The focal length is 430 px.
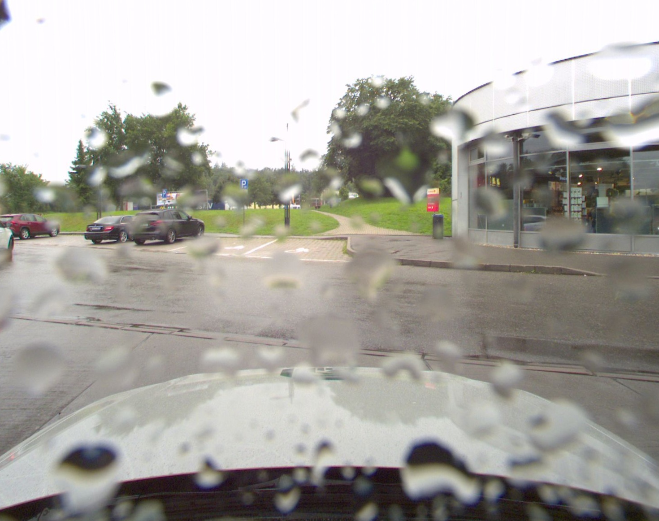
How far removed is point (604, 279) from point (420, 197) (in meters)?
31.6

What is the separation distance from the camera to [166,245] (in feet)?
63.9

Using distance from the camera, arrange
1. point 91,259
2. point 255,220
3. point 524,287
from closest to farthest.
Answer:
point 524,287 → point 91,259 → point 255,220

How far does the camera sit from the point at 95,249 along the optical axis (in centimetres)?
1818

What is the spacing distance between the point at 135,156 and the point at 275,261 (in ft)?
149

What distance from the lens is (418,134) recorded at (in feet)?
145

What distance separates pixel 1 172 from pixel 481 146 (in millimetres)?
77796

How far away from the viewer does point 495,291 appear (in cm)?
798

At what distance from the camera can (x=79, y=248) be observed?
18.8 meters

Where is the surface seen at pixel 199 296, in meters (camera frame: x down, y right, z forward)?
(0.61, -2.31, 7.73)

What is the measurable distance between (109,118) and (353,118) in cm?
3103

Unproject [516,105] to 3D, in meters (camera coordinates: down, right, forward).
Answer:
(-4.76, 5.80, 13.29)

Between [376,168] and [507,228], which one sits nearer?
[507,228]

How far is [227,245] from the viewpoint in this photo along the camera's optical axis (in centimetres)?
1806

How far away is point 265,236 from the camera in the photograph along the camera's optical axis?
880 inches

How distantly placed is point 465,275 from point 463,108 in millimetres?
8781

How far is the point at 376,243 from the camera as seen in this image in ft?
51.1

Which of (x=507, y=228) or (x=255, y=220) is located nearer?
(x=507, y=228)

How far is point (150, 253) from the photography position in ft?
52.3

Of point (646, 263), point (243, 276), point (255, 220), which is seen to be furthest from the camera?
point (255, 220)

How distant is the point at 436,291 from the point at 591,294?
2.45 meters

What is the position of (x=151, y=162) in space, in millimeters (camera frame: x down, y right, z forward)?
(-12947, -23978, 56279)

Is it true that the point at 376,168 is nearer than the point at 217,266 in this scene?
No
